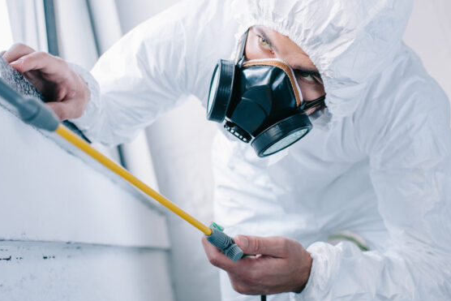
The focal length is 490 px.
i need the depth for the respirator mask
78 cm
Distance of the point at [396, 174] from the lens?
91 cm
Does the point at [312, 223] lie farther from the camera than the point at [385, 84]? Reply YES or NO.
YES
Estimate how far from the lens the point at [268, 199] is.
111 cm
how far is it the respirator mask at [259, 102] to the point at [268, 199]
39 cm
